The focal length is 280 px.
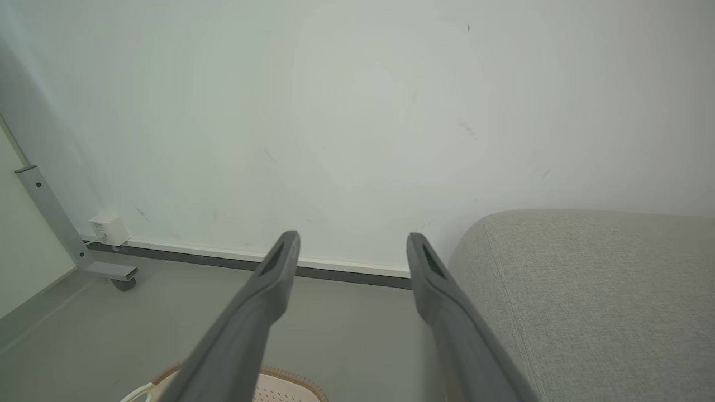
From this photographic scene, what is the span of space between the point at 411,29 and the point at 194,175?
610 millimetres

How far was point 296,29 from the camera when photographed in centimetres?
48.8

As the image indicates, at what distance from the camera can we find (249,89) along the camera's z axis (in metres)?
0.562

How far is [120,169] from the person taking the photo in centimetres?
75.2

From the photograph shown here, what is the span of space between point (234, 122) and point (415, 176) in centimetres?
41.8

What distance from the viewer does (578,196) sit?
536 mm

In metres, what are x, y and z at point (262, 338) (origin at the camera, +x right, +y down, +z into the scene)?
(-0.026, 0.033, 0.076)

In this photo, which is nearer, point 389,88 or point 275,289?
point 275,289

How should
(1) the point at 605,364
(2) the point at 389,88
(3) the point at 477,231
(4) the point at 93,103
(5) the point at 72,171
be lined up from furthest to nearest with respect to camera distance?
(5) the point at 72,171
(4) the point at 93,103
(2) the point at 389,88
(3) the point at 477,231
(1) the point at 605,364

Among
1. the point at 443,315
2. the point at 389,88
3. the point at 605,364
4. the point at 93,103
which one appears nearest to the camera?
the point at 443,315

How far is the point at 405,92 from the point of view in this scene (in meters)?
0.506

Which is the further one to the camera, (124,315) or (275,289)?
(124,315)

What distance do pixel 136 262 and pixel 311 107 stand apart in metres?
0.824

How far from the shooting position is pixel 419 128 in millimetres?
533

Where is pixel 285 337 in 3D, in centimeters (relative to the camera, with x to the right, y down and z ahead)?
(-16.8, 27.5, 64.7)

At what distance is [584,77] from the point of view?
433mm

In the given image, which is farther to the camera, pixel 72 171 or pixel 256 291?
pixel 72 171

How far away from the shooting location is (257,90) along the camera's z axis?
56.0 cm

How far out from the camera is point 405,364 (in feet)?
1.892

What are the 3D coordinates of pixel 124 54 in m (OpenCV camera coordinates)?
(-0.510, -0.371, 0.577)

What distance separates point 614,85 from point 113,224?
1284 mm

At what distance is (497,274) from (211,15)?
0.664 metres

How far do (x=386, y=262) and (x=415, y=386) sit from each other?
297 millimetres
